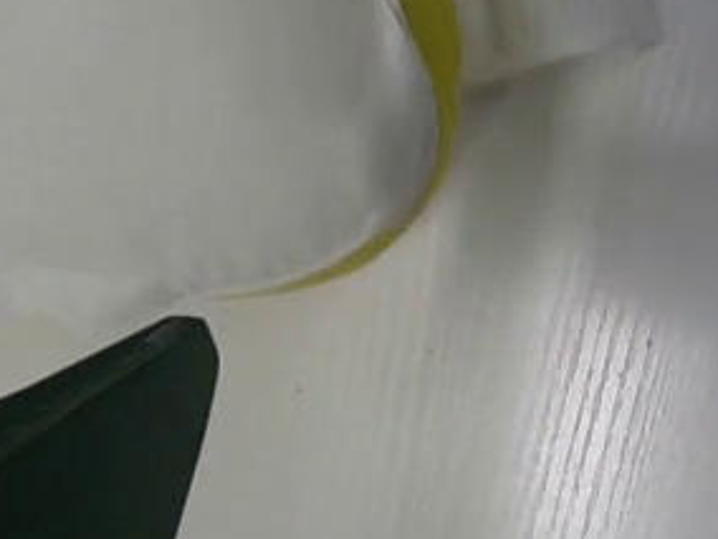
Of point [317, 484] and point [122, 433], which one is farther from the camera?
point [317, 484]
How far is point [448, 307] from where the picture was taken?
276 mm
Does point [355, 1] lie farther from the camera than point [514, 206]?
no
